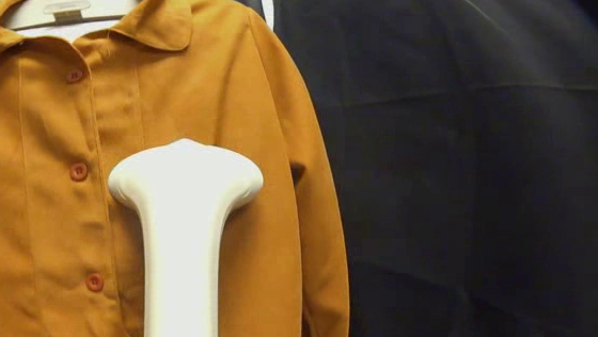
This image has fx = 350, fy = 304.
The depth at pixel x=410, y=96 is 673 mm.
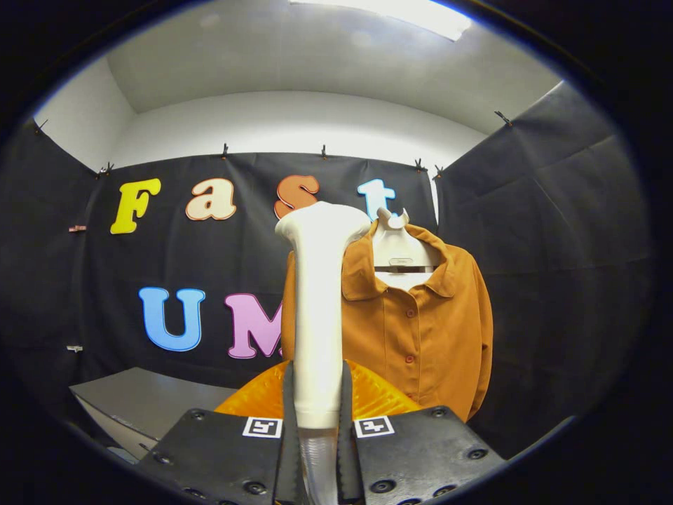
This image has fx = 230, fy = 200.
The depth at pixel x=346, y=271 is 394 mm.
